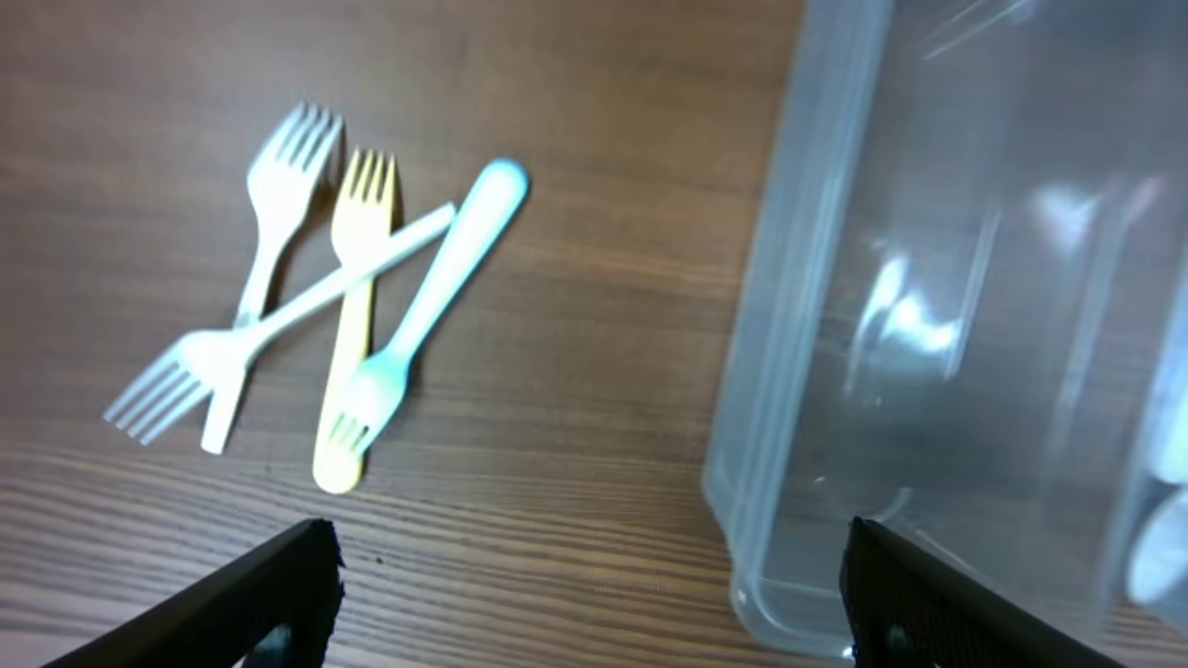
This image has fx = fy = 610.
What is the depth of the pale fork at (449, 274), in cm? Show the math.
Physical size ≈ 15.4 cm
Opposite edges: (339, 446), (519, 165)
Size in the image = √((519 − 339)² + (446 − 165)²) = 334 px
Distance = focal length × physical size / size in the image = 610 × 15.4 / 334 = 28.1 cm
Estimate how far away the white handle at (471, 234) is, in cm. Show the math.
Physical size ≈ 10.5 cm
Opposite edges: (395, 354), (517, 163)
Size in the image = √((517 − 395)² + (354 − 163)²) = 227 px
Distance = focal length × physical size / size in the image = 610 × 10.5 / 227 = 28.2 cm
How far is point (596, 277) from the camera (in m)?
0.286
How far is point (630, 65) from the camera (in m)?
0.280
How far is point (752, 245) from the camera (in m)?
0.288
